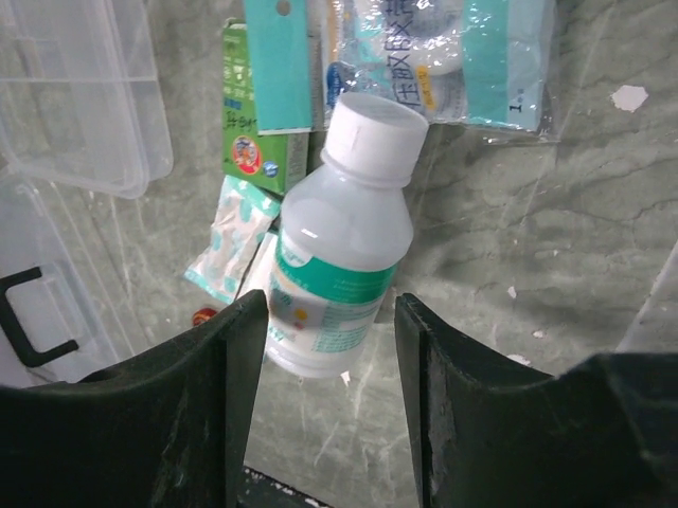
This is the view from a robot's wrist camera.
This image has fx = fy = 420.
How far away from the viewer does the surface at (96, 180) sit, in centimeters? Somewhere near 25.9 cm.
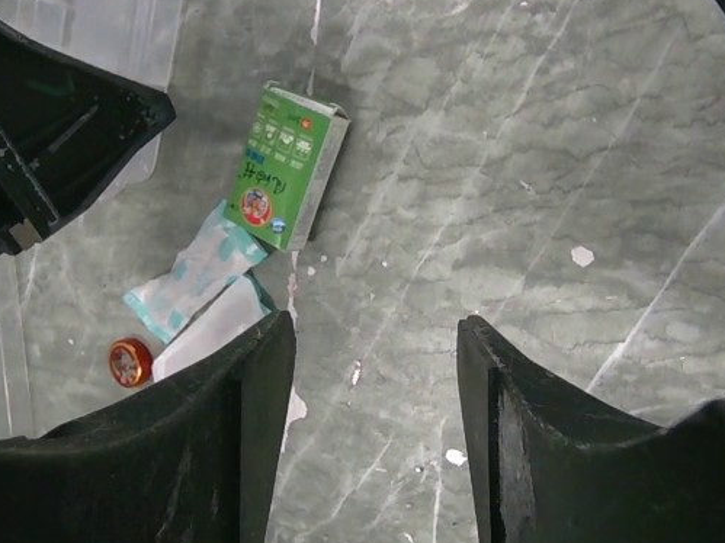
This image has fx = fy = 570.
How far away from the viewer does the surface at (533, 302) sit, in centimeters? Somewhere near 20.1 cm.
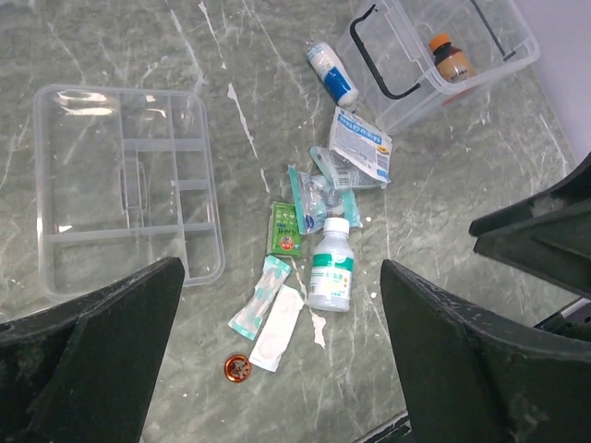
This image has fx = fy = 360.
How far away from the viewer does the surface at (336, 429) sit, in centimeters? Somewhere near 38.2 cm.
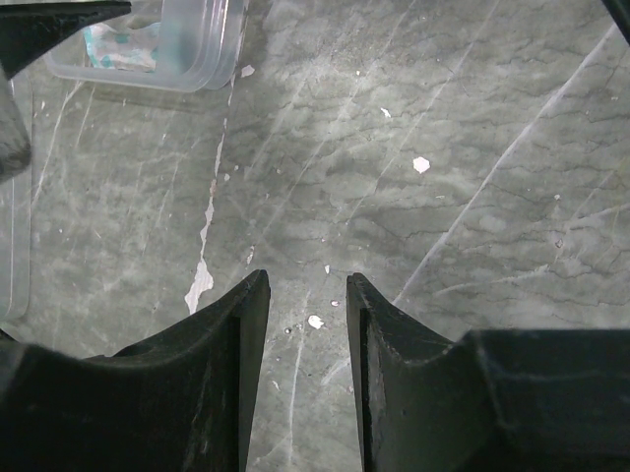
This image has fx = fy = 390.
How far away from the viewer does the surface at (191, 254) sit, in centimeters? Somewhere near 24.0 cm.
